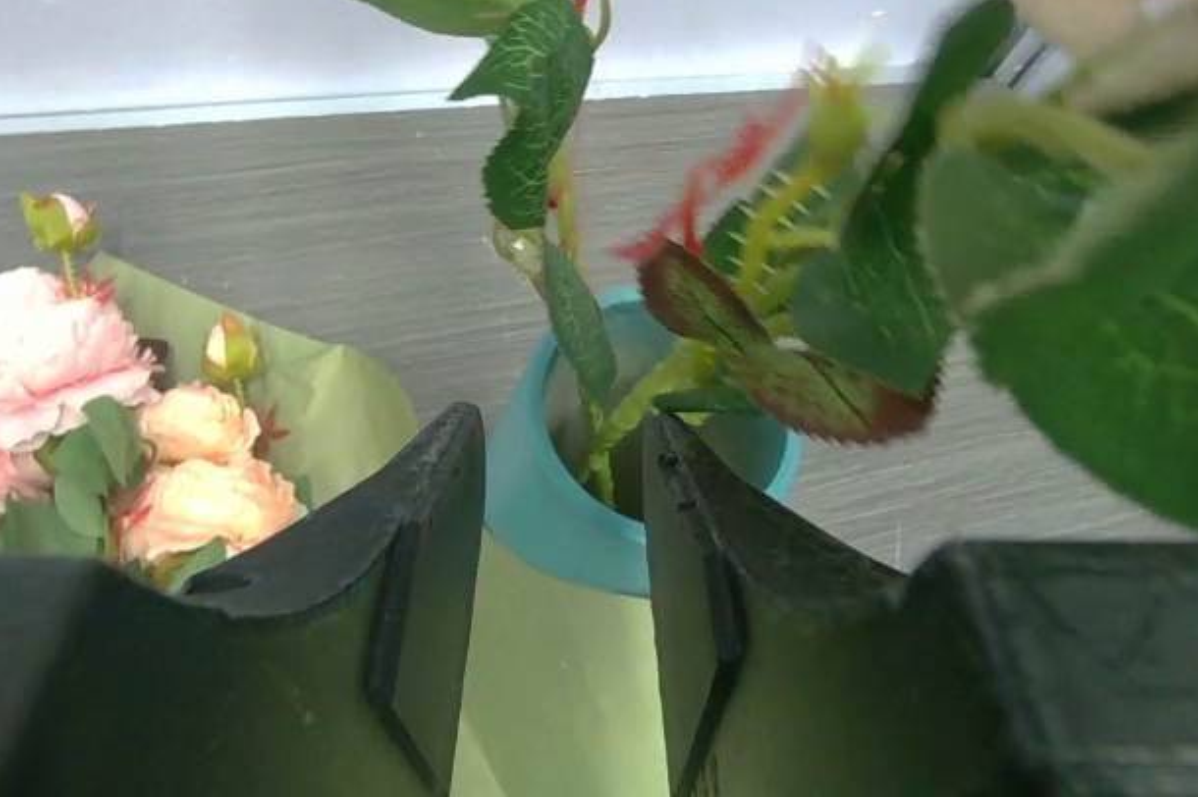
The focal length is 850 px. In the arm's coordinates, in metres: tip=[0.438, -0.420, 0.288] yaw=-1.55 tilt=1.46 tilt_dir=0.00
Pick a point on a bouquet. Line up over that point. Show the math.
Bouquet: pixel (2, 434)
Where the gripper would land: (447, 699)
Error right in the image ≈ -0.179 m
Error up in the image ≈ 0.075 m
Image right, in the arm's axes = (cos(yaw), sin(yaw)) = (cos(-1.55), sin(-1.55)) = (0.021, -1.000)
Image up, in the arm's axes = (-sin(yaw), cos(yaw)) = (1.000, 0.021)
Move = error right × image right + error up × image up = -0.179 × (0.021, -1.000) + 0.075 × (1.000, 0.021) = (0.071, 0.181) m
Goal = tip + move = (0.438, -0.420) + (0.071, 0.181) = (0.509, -0.239) m
Length of the move = √(0.071² + 0.181²) = 0.194 m
Lined up already (within 0.02 m)? 0.194 ≥ 0.02, so no
